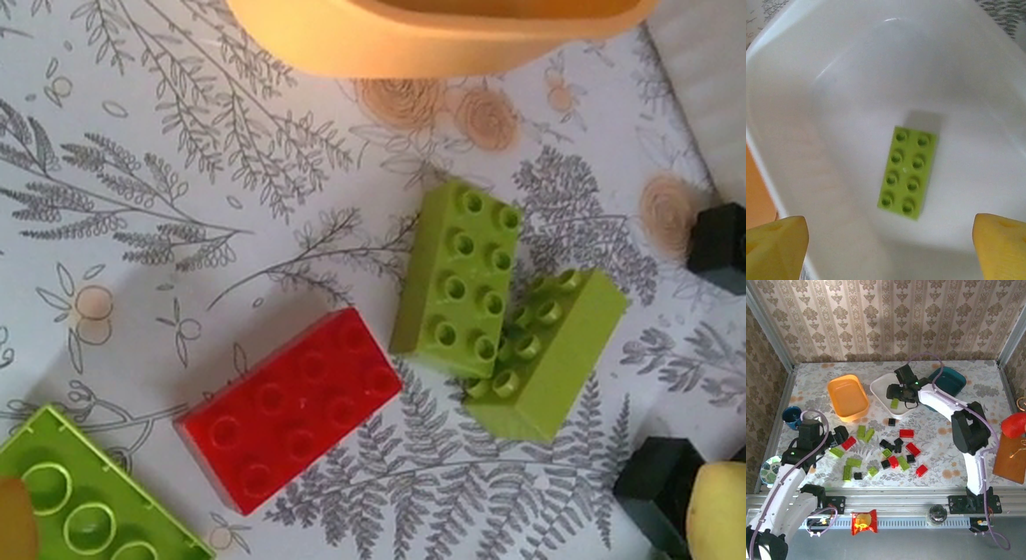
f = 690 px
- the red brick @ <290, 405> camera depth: 201 mm
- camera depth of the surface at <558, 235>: 286 mm
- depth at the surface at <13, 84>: 198 mm
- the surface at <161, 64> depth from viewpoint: 220 mm
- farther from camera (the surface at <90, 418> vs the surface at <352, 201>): the surface at <352, 201>
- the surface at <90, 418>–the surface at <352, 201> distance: 112 mm
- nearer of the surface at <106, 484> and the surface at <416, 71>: the surface at <106, 484>
